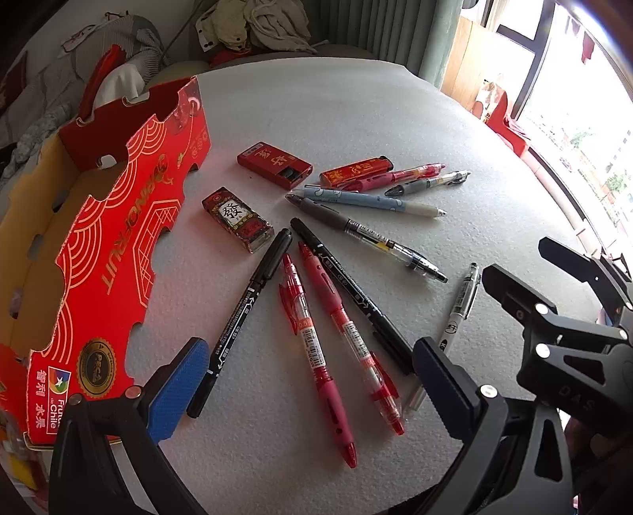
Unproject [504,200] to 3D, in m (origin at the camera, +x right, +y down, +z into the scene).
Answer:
(0.205, -0.074, 0.188)

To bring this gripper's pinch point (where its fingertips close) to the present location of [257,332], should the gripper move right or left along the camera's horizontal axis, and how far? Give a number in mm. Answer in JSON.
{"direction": "left", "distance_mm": 26}

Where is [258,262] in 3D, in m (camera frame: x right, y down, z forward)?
(-0.030, -0.005, 0.139)

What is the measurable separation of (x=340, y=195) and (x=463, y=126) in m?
0.29

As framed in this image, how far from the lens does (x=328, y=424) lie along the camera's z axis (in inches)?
3.87

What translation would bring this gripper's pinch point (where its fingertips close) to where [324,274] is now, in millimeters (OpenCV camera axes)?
(8, -33, 0)

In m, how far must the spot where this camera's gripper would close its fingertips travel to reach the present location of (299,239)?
0.06

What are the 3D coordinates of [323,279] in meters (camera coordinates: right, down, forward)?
(0.007, 0.005, 0.129)

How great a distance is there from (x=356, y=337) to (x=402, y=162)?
0.17 meters

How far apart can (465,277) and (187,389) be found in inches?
6.64

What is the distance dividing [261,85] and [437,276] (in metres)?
0.36

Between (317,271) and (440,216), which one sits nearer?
(317,271)

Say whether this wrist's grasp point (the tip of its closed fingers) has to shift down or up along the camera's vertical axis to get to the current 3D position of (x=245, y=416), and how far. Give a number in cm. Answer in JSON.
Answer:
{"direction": "down", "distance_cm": 3.4}

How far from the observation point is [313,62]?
1.219ft

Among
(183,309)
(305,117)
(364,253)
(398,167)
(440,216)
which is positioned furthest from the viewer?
(305,117)

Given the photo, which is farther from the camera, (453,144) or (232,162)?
(453,144)

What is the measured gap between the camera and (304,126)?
21.6 cm

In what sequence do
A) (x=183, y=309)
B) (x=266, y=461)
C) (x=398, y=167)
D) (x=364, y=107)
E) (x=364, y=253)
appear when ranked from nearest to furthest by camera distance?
(x=266, y=461) → (x=183, y=309) → (x=364, y=253) → (x=398, y=167) → (x=364, y=107)

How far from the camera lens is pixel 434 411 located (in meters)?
0.10

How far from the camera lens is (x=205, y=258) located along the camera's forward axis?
0.455ft

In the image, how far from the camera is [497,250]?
0.503ft

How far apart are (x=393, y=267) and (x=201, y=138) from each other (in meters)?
0.18

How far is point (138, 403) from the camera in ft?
0.18

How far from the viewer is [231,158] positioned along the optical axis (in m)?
0.19

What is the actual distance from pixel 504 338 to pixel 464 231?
0.09m

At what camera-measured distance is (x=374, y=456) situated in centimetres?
8.9

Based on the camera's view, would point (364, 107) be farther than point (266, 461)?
Yes
